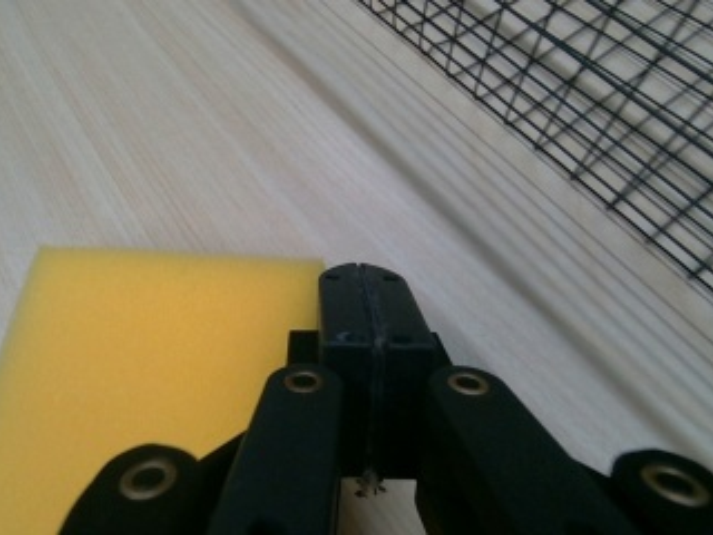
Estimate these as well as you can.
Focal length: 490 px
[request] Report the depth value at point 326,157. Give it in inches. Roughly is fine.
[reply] About 6in.
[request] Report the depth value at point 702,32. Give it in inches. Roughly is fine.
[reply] About 7in.
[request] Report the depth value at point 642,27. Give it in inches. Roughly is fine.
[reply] About 7in.
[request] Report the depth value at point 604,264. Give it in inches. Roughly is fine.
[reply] About 5in.
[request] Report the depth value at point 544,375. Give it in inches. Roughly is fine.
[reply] About 5in.
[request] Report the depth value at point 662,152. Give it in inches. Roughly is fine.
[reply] About 6in.
